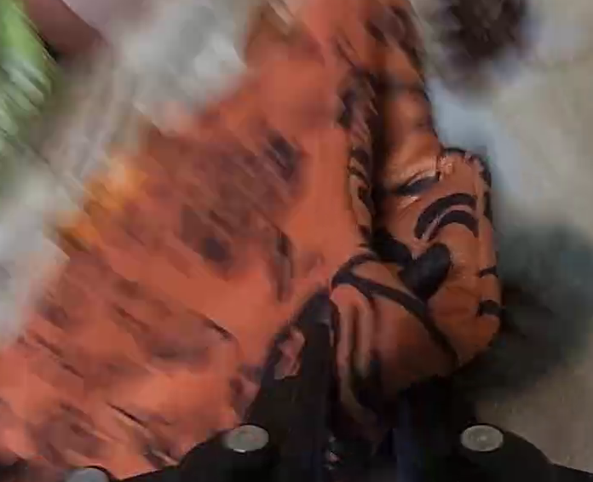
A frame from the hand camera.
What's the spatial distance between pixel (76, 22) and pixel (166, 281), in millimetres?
569 millimetres.
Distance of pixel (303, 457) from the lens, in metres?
0.08 metres.
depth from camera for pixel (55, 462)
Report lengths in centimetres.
28 centimetres.
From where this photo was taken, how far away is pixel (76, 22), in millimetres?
660 millimetres.
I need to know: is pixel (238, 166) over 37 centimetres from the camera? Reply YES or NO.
NO.
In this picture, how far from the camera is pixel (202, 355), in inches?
9 inches.
